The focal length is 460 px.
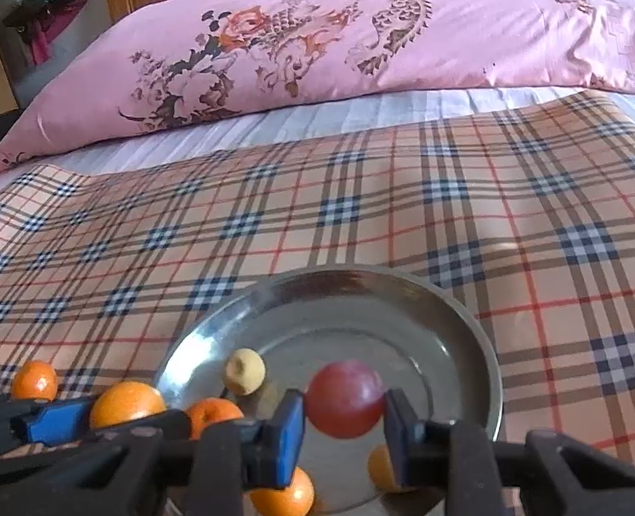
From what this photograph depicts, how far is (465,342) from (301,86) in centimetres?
61.9

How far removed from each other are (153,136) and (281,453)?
87.2cm

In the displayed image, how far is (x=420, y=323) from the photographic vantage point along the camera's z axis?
292 millimetres

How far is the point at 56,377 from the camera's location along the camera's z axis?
0.344m

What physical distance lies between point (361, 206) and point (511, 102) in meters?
0.401

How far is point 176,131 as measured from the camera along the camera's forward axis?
0.853m

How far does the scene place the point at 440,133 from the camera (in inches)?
20.89

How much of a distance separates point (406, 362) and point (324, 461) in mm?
83

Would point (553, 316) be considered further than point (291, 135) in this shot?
No

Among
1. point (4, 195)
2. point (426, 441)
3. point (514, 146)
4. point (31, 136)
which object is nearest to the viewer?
point (426, 441)

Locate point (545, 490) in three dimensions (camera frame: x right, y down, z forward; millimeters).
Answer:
(39, 40, 66)

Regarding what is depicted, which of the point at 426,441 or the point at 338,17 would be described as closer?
the point at 426,441

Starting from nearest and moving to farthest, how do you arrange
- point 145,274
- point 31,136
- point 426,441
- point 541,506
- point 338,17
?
point 541,506
point 426,441
point 145,274
point 338,17
point 31,136

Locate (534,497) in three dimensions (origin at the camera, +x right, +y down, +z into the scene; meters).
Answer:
(0.040, 0.044, 0.071)

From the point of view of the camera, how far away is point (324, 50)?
75.1cm

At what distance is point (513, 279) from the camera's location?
0.967 feet

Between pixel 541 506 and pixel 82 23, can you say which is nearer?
pixel 541 506

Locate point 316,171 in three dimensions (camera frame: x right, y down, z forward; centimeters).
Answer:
(-0.2, -9.3, 49.4)

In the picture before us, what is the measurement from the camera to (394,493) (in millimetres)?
213

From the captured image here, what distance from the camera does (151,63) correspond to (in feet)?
2.616

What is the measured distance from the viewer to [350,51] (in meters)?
0.746

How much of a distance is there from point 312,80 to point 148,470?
0.765m

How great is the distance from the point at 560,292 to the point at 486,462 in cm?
24.0
